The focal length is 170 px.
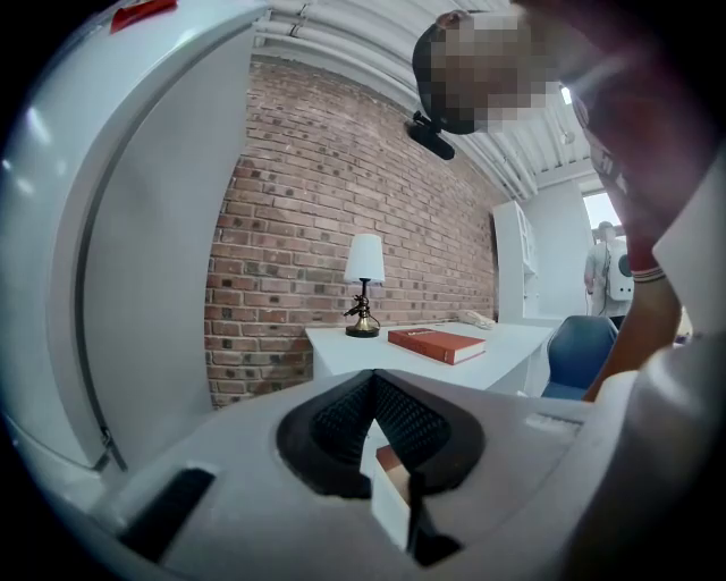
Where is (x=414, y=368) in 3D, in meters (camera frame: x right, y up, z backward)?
(0.102, -0.172, -0.340)

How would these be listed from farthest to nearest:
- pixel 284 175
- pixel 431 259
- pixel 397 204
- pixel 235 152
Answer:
1. pixel 431 259
2. pixel 397 204
3. pixel 284 175
4. pixel 235 152

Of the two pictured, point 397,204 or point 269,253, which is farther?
point 397,204

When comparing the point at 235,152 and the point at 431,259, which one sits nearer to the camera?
the point at 235,152

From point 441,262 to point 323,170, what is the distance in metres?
0.916

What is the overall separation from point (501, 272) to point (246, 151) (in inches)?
83.86

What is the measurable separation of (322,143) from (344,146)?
12.5 centimetres

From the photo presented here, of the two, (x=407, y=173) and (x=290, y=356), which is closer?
(x=290, y=356)

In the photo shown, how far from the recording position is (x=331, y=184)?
76.1 cm

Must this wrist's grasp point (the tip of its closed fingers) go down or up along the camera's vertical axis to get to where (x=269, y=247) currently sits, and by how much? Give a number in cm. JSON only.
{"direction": "up", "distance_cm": 21.6}

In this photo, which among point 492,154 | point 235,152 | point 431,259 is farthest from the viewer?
point 492,154

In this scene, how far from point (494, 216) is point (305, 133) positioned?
1874mm

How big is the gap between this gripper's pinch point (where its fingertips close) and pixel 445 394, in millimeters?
50

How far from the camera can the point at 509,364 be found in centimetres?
32.0

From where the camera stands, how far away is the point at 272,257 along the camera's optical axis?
63.6cm

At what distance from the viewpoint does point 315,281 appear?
71.9 centimetres

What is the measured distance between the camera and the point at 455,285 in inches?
46.57

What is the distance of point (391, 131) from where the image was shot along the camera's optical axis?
3.179ft

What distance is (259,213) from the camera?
0.608 metres

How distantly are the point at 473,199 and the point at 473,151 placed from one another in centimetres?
69.3

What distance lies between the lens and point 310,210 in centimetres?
71.2

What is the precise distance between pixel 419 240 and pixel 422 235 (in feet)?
0.166

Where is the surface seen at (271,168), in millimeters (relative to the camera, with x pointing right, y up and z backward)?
(-431, 543, -624)

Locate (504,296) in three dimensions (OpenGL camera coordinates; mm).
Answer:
(1327, -84, -1398)

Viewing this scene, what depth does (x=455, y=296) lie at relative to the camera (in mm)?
1178

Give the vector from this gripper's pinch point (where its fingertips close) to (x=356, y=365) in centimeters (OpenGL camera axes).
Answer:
(-3.0, -11.2, -23.3)

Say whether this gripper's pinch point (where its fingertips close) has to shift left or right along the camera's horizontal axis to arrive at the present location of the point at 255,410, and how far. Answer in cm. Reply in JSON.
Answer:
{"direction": "left", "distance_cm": 5.9}
